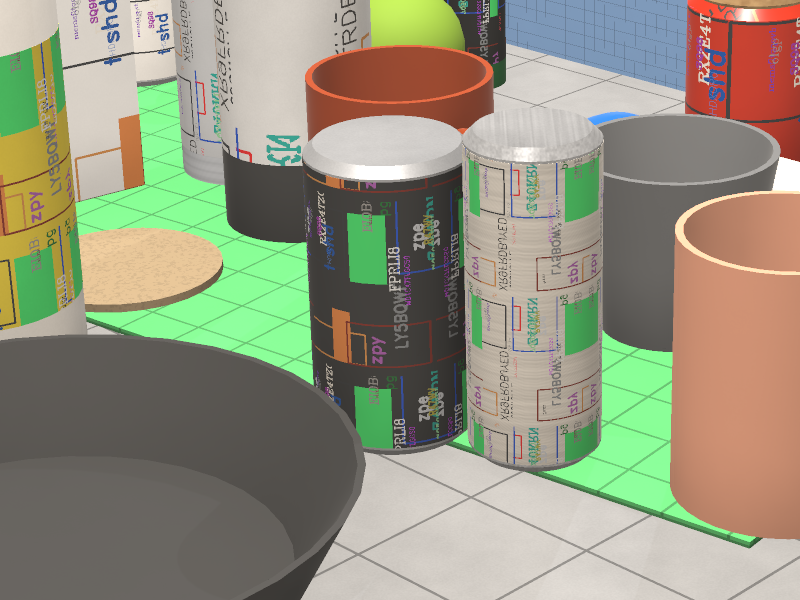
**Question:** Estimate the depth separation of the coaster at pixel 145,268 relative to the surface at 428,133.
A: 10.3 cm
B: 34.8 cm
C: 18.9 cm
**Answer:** C

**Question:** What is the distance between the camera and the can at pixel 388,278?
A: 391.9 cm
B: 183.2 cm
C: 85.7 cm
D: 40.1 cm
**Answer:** C

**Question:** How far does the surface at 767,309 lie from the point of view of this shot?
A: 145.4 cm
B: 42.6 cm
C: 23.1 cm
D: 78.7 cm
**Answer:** D

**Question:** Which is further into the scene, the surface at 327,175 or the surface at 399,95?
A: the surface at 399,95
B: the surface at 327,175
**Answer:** A

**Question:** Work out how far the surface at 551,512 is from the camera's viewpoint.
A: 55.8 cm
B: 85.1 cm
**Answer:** B

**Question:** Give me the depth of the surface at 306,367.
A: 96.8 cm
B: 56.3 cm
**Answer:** A

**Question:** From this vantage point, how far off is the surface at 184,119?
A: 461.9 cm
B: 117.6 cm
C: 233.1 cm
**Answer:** B

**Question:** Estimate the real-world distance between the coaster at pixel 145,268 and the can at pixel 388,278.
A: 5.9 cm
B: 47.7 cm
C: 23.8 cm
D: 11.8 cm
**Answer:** C

